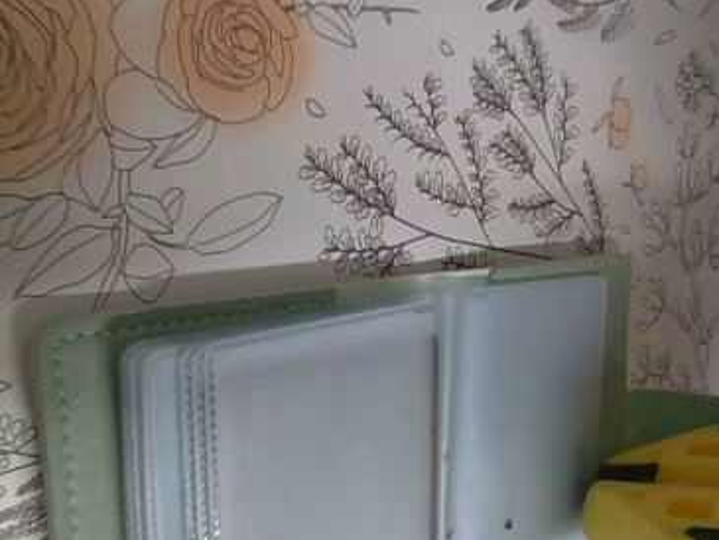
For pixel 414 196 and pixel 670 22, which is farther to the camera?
pixel 670 22

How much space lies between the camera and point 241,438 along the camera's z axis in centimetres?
13.6

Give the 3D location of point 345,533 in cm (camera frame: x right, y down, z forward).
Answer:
(-0.3, 5.4, 15.4)

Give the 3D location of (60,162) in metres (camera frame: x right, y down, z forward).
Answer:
(-0.046, -0.016, 0.119)

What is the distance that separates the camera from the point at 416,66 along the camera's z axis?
0.163 m

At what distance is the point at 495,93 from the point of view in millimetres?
179

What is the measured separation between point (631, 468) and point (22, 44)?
0.582ft

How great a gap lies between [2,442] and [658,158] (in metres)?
0.190

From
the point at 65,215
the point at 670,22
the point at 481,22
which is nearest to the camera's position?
the point at 65,215

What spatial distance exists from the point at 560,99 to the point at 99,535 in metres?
0.145

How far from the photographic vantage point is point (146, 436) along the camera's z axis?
0.126 m

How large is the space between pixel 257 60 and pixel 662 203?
14.4 cm

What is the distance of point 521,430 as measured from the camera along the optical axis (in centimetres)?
18.9

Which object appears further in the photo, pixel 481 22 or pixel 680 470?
pixel 680 470

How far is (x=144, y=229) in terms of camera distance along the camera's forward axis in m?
0.129

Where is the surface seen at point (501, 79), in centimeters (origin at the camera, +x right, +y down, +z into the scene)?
(3.3, -4.4, 18.0)

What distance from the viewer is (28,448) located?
0.392ft

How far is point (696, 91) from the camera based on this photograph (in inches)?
9.29

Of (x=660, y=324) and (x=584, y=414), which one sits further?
(x=660, y=324)

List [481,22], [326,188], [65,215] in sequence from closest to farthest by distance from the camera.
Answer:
[65,215], [326,188], [481,22]

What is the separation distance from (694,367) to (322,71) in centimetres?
17.4

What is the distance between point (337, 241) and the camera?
15.5cm

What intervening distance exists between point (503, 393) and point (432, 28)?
85mm
